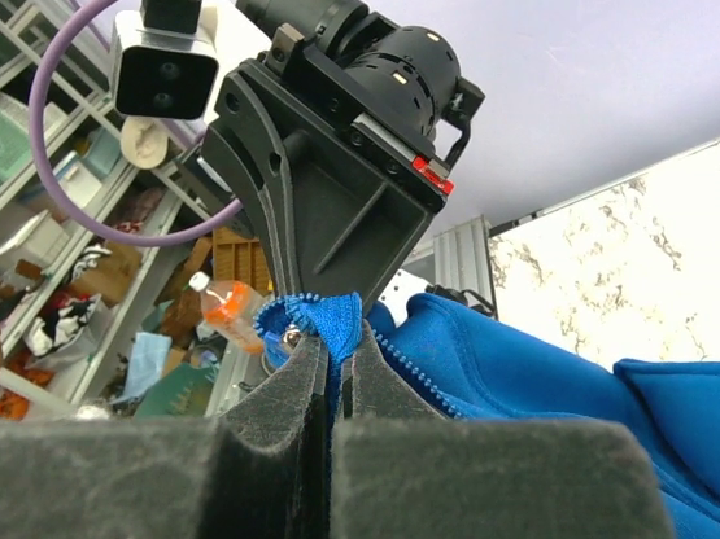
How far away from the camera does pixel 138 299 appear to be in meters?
2.592

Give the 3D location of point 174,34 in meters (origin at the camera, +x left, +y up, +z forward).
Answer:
(0.083, 0.105, 0.224)

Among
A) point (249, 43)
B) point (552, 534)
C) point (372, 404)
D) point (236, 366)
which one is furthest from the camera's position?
point (236, 366)

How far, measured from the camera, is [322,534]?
7.5 centimetres

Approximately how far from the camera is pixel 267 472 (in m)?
0.045

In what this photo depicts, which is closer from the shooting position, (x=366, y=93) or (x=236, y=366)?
(x=366, y=93)

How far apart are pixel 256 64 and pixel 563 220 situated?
0.638 metres

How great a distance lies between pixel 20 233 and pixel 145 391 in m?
0.828

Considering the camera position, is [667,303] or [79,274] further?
[79,274]

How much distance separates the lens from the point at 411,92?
0.786 ft

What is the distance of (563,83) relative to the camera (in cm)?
67.0

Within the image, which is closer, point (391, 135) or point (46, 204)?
point (391, 135)

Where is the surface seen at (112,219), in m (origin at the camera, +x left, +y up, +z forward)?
(1.295, 0.262, 2.654)

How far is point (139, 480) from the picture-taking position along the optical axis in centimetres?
3.1

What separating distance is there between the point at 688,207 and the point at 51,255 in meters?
2.243

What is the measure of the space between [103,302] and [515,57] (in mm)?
2080

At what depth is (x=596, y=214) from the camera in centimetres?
71.2

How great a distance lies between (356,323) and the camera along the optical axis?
13.2cm

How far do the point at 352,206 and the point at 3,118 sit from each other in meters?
2.559

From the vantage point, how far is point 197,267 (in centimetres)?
268.1

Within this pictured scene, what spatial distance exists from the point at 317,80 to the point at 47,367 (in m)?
2.308

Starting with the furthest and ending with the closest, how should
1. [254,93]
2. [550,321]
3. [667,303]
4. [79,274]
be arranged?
[79,274] > [550,321] > [667,303] > [254,93]

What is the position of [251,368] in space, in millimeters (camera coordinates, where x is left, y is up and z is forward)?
(207, -189, 974)
